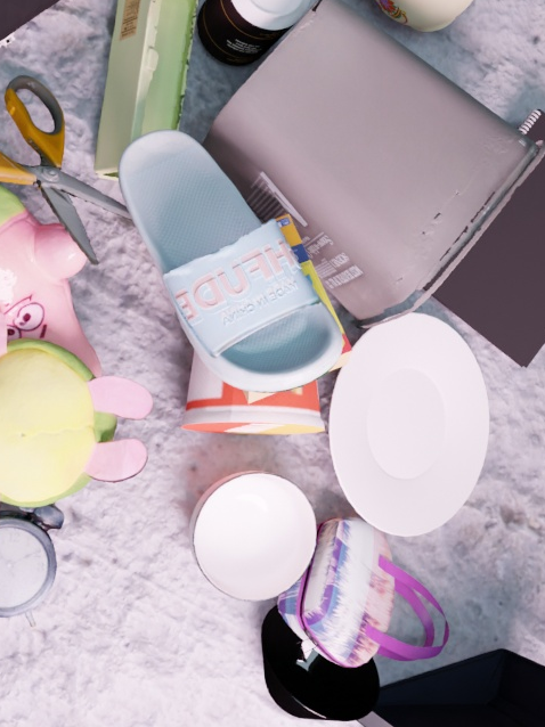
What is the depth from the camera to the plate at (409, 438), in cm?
98.3
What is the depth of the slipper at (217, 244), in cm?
80.0
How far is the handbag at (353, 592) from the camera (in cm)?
96.9
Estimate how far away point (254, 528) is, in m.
0.906
